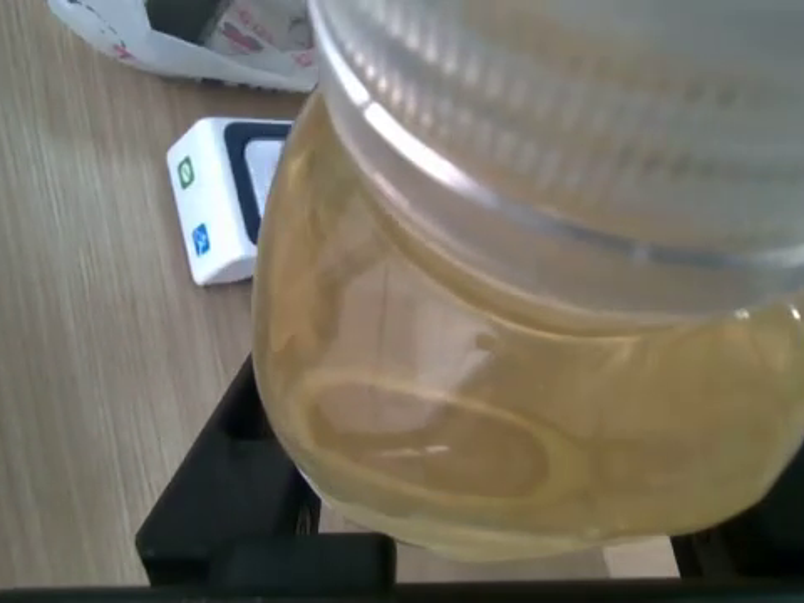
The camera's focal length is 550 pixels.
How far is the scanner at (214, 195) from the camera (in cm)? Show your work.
Physical size ≈ 10.0 cm
Endpoints: (192, 278), (235, 118)
Size in pixels = sqrt((235 - 192)^2 + (278 - 118)^2) = 166 px
Depth = focal length * physical size / size in pixels = 550 * 10.0 / 166 = 33.1 cm
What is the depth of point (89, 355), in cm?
29.3
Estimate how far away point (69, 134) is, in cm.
31.4
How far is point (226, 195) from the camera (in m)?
0.313
